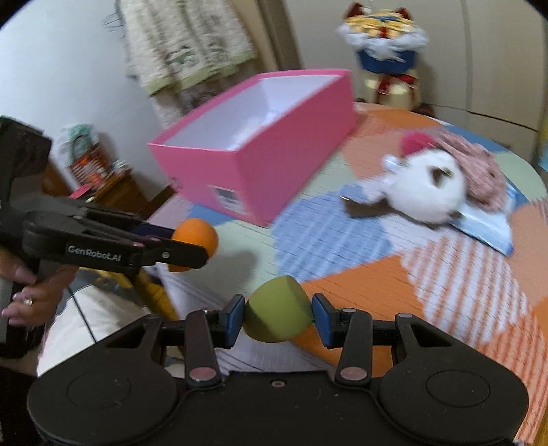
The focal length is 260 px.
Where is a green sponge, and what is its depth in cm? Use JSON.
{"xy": [278, 310], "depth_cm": 12.7}
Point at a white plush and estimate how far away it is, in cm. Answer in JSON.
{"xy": [411, 191], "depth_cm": 22.2}
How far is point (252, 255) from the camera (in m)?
0.282
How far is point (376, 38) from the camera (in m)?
0.497
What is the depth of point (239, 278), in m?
0.264
